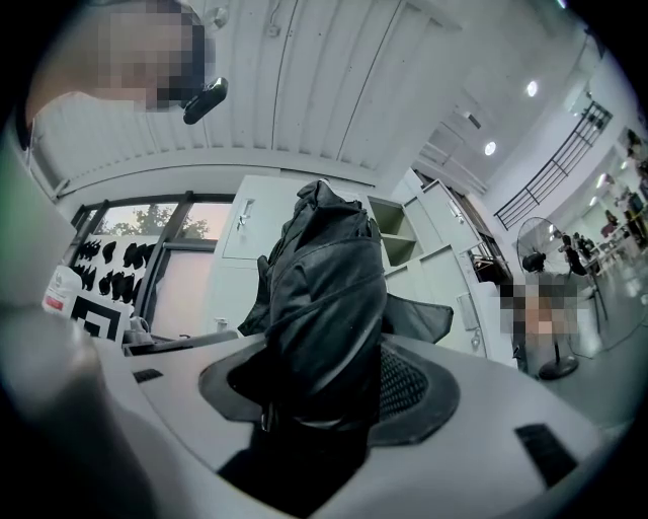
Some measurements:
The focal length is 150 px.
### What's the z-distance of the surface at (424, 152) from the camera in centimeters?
326.3 cm

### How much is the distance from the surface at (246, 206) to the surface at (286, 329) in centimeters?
58.2 cm

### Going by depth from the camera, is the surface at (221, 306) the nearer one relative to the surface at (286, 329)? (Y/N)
N

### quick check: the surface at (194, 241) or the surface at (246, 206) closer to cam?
The surface at (246, 206)

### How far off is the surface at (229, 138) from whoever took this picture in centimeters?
117.7 cm

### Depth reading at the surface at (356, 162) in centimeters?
162.2 cm

